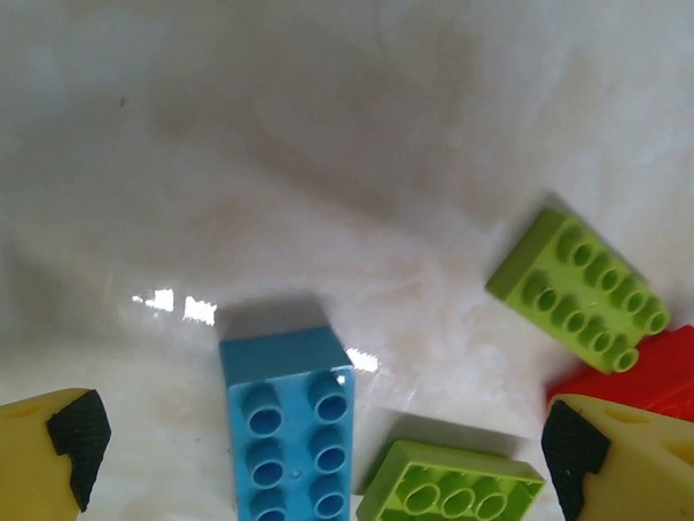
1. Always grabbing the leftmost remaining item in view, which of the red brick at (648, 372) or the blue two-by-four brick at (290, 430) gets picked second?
the red brick
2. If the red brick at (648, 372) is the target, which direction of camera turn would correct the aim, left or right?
right
